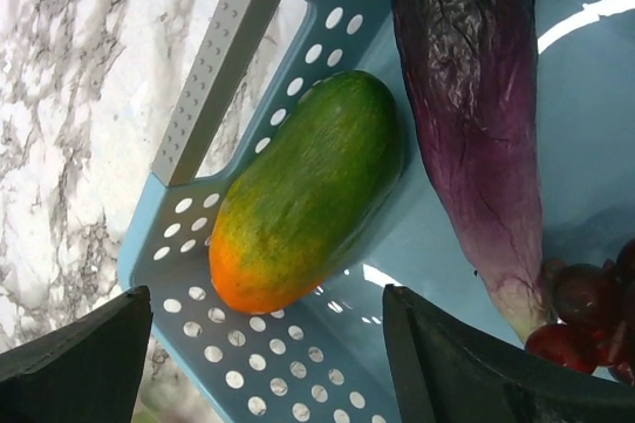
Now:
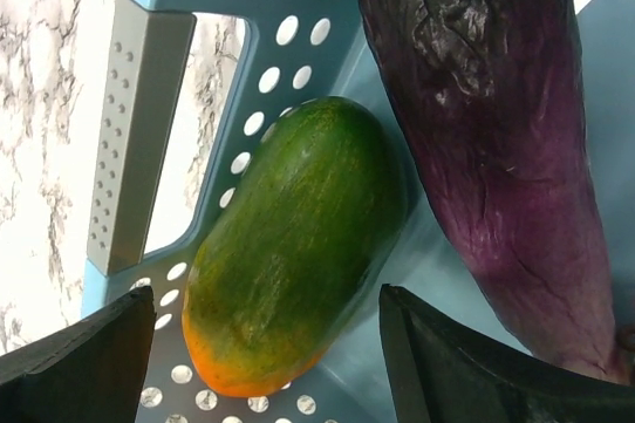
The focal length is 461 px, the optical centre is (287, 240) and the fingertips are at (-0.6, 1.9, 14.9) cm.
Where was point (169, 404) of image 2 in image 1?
[186, 313]
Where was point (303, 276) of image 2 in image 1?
[323, 202]
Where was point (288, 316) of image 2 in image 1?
[306, 234]
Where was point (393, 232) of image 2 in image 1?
[392, 178]
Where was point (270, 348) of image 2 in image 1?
[287, 259]
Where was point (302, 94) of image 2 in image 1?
[333, 70]
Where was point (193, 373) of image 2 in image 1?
[208, 291]
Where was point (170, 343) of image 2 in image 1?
[190, 268]
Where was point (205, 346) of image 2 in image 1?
[234, 255]
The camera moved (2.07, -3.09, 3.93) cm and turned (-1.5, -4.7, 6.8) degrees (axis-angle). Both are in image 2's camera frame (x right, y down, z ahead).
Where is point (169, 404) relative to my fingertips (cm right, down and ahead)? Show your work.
Match in image 1: (186, 313)
Lens distortion: small
With the camera's turn undone = (186, 313) rotated by (1.5, 4.7, -6.8) degrees = (234, 309)
Shift in y = 309 - 404 = -95 px
Pixels from centre = 309 - 240 = 69 px
Depth = (focal length × move down - pixels from centre × move ahead) / shift = (461 × (-3.09) - 69 × 3.93) / (-95) = (-1424.49 - 271.17) / (-95) = -1695.66 / (-95) = 17.8 cm
Right of the camera = (x - centre x) × depth / focal length = (169 - 287) × 17.8 / 461 = -4.6 cm
Down from the camera = (y - centre y) × depth / focal length = (404 - 240) × 17.8 / 461 = 6.3 cm
Offset = (right, down, depth) - fingertips = (-4.6, 6.3, 17.8) - (-0.6, 1.9, 14.9) = (-4.0, 4.4, 2.9) cm
Would the fingertips close on that exact spot? no
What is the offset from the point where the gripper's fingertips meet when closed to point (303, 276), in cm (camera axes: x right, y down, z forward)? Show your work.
Match in image 1: (323, 202)
Lens distortion: small
With the camera's turn undone = (323, 202) rotated by (1.5, 4.7, -6.8) degrees = (356, 183)
Shift in y = 183 - 276 = -93 px
Pixels from centre = 183 - 240 = -57 px
Depth = (focal length × move down - pixels from centre × move ahead) / shift = (461 × (-3.09) - (-57) × 3.93) / (-93) = (-1424.49 - (-224.01)) / (-93) = -1200.48 / (-93) = 12.9 cm
Right of the camera = (x - centre x) × depth / focal length = (303 - 287) × 12.9 / 461 = 0.4 cm
Down from the camera = (y - centre y) × depth / focal length = (276 - 240) × 12.9 / 461 = 1.0 cm
Offset = (right, down, depth) - fingertips = (0.4, 1.0, 12.9) - (-0.6, 1.9, 14.9) = (1.0, -0.9, -2.0) cm
Would the fingertips close on that exact spot? no
